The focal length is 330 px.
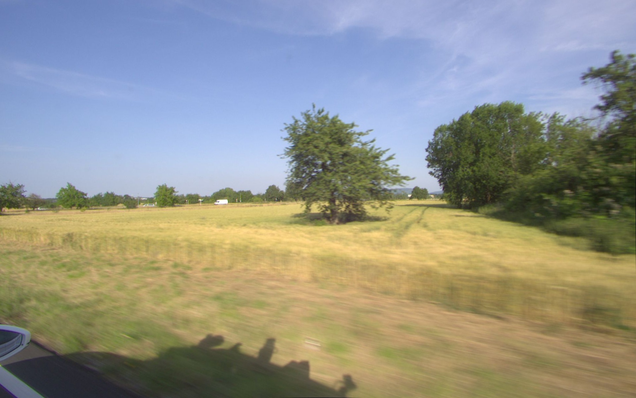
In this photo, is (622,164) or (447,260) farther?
(622,164)

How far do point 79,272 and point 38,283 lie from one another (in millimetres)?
889

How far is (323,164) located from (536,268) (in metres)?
19.3

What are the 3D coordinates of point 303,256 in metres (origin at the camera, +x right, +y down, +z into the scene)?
(-0.33, 1.11, 7.35)

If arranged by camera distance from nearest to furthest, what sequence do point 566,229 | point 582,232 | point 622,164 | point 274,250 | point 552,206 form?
point 274,250 < point 582,232 < point 566,229 < point 622,164 < point 552,206

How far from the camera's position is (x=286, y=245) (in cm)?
861

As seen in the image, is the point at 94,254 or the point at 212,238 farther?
the point at 94,254

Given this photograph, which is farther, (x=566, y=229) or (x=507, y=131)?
(x=507, y=131)

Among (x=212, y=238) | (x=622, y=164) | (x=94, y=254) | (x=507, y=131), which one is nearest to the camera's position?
(x=212, y=238)

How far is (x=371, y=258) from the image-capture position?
6579mm

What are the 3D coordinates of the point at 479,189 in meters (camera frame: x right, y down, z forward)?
(23.32, -2.12, 47.05)

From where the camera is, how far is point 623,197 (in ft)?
42.6

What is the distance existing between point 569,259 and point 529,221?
1232 centimetres

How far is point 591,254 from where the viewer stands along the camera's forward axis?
8.49 metres

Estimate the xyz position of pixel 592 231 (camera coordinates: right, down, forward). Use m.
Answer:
(9.73, 0.89, 11.53)

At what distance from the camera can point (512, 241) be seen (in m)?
10.3

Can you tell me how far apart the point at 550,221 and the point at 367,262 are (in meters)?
12.9

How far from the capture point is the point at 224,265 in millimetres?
8685

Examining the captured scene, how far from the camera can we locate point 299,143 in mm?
24188

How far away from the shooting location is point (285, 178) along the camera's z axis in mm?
24288

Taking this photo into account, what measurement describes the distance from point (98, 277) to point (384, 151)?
22.7m

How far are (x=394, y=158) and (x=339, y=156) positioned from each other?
171 inches

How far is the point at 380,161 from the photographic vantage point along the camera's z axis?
1009 inches
